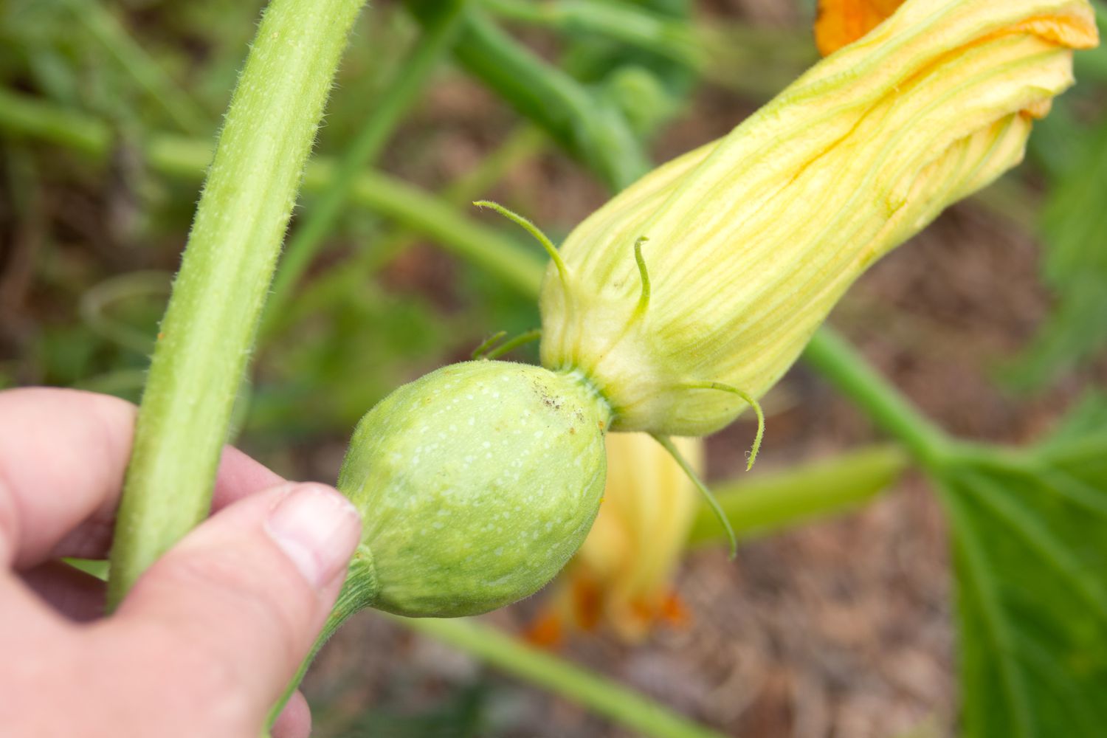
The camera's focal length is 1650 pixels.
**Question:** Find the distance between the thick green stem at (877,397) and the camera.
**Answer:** 13.1in

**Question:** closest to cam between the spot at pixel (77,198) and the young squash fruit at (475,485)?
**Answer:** The young squash fruit at (475,485)

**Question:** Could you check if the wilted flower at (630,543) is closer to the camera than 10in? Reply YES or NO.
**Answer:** NO

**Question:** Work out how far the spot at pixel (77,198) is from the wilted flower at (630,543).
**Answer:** 6.6in

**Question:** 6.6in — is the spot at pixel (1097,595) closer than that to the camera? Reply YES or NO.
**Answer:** NO

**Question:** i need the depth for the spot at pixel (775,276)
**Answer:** 9.2in

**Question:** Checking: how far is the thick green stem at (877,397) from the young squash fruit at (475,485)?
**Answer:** 5.2in

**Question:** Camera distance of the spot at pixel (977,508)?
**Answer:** 13.5in

